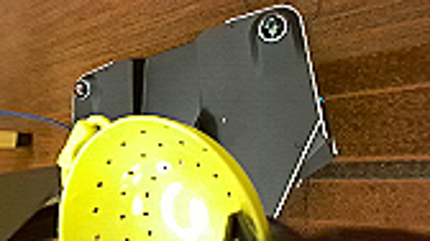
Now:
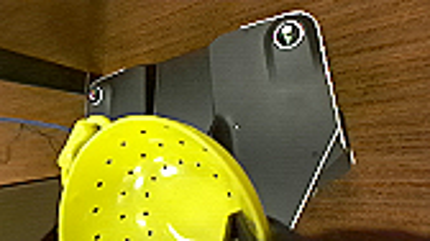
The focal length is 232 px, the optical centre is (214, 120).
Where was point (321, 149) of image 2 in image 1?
[303, 140]
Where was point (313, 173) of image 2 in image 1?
[295, 163]
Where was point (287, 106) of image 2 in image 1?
[271, 98]
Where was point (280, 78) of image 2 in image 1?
[264, 71]
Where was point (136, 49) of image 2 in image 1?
[124, 44]
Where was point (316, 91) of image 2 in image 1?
[298, 82]
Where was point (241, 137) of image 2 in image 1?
[228, 129]
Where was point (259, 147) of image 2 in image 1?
[244, 139]
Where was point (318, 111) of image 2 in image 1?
[301, 103]
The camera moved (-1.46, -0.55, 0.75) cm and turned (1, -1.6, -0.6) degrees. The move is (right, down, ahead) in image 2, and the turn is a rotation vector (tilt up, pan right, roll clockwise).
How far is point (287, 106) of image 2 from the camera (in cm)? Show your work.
Match in image 1: (271, 98)
Lens distortion: small
Without the rotation = (271, 98) rotated by (-1, 1.6, 0.6) degrees = (278, 103)
Shift in x = 278 - 287 = -9 px, too small to triangulate
Depth ≈ 42.8 cm
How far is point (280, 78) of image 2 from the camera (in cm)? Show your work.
Match in image 1: (264, 71)
Lens distortion: small
Without the rotation = (264, 71) rotated by (-1, 1.6, 0.6) degrees = (271, 75)
Shift in x = 271 - 280 = -9 px, too small to triangulate
Depth ≈ 44.2 cm
